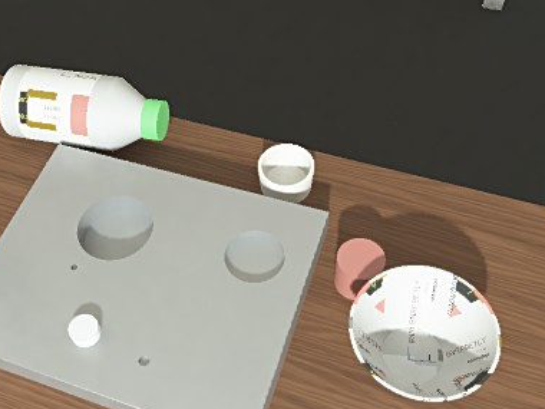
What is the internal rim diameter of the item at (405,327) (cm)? 8.0 centimeters.
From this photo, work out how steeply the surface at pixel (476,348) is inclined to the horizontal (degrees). 60 degrees.
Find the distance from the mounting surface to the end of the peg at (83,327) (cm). 0.8 centimeters.
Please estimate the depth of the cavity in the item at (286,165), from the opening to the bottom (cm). 2.1 centimeters.
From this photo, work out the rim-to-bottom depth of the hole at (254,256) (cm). 0.7 centimeters.
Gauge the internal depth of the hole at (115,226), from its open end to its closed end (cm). 1.8 centimeters.
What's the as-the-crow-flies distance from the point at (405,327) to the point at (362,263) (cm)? 4.9 centimeters.
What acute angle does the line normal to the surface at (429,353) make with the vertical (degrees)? 0 degrees.
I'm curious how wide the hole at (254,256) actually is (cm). 4.0 centimeters.
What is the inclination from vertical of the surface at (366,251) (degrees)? 90 degrees.
